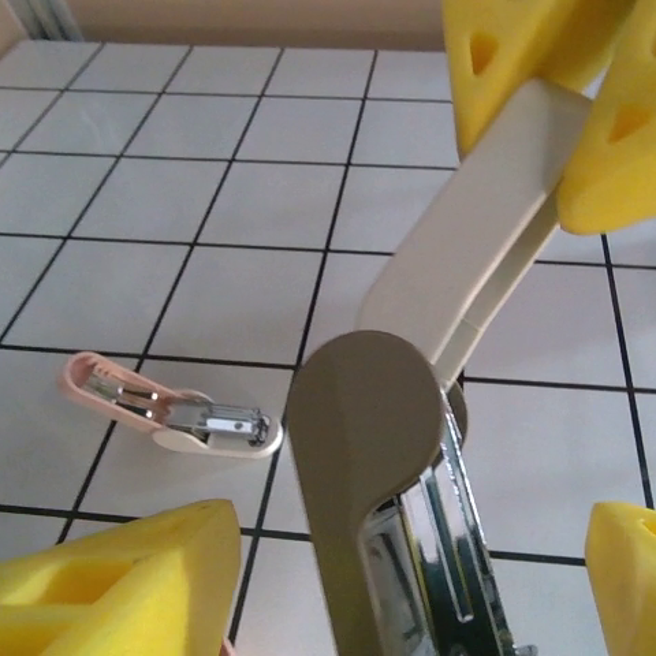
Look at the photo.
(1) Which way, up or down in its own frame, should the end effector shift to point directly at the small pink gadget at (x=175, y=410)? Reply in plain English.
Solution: To aim directly at the small pink gadget at (x=175, y=410), the end effector must shift, in its own frame, down.
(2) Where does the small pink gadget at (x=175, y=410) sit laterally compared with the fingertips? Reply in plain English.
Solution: Roughly 126 mm to the left for the small pink gadget at (x=175, y=410).
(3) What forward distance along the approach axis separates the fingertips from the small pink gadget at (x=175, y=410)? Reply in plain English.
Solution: Close to 172 mm.
